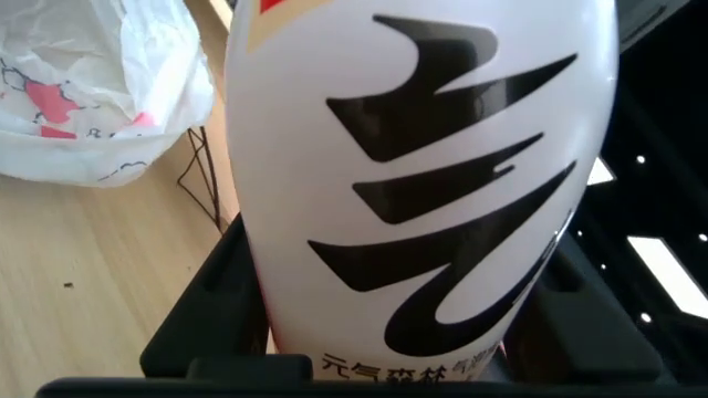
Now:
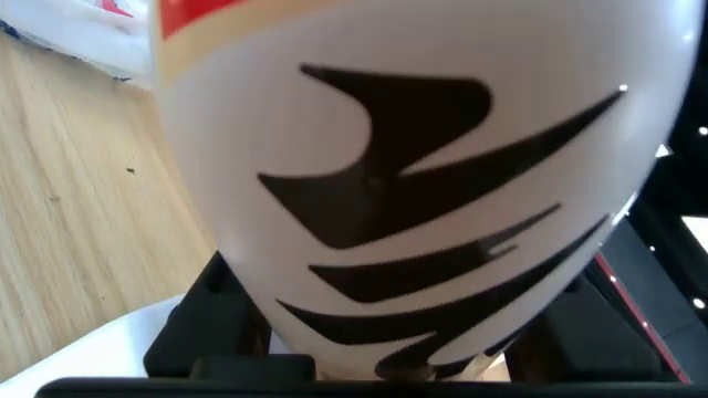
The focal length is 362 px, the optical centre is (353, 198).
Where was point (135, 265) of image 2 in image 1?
out of view
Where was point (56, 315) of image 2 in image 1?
out of view
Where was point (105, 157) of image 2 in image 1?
[42, 281]
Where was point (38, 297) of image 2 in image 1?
out of view
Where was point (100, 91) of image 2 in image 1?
[40, 199]
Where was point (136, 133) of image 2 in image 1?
[79, 239]
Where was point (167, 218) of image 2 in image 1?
[110, 334]
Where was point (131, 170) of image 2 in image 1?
[71, 288]
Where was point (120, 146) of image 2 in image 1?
[60, 262]
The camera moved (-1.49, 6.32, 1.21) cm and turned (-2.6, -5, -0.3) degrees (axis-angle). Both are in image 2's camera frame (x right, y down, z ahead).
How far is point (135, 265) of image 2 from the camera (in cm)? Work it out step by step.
Same point in image 1: out of view, so can't triangulate
Depth by eye ≈ 18.9 cm
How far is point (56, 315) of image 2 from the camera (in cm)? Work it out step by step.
Same point in image 1: out of view, so can't triangulate
Depth by eye ≈ 14.1 cm
